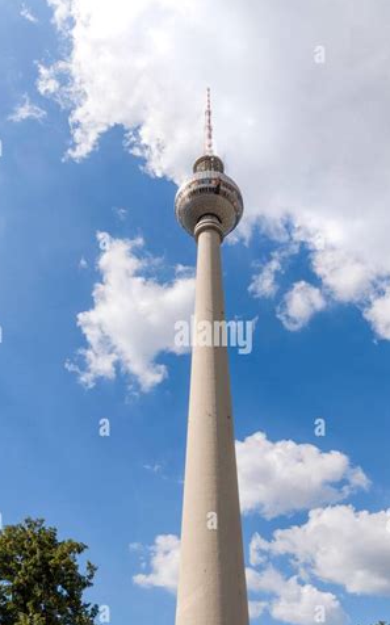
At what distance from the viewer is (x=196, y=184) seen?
62885 millimetres

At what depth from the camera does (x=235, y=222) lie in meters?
65.1

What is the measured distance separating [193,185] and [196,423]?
2463 centimetres

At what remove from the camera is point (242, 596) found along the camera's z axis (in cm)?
4371

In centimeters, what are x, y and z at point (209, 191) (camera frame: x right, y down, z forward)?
(143, -1162, 6225)

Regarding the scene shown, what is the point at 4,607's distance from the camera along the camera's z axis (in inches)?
911

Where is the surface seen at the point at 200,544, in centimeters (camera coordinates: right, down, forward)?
(38, 1681, 4479)

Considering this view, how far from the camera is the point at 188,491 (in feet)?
158

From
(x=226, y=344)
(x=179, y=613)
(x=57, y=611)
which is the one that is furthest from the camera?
(x=226, y=344)

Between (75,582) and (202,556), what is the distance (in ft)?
70.6

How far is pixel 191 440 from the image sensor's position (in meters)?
50.3

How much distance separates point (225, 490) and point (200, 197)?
94.7ft

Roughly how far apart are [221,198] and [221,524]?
31.4 m

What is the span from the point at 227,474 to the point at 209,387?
7.20 m

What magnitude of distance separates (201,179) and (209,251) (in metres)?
8.28

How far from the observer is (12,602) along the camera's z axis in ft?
76.2

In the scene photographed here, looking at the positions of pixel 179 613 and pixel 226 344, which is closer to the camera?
pixel 179 613

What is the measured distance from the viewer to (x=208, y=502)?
4636 cm

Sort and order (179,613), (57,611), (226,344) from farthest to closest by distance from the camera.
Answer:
(226,344) → (179,613) → (57,611)

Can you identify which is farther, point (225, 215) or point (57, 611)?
point (225, 215)

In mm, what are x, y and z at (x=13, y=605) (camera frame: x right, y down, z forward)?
(-6783, 10959, 23044)

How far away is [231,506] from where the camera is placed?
4699 centimetres
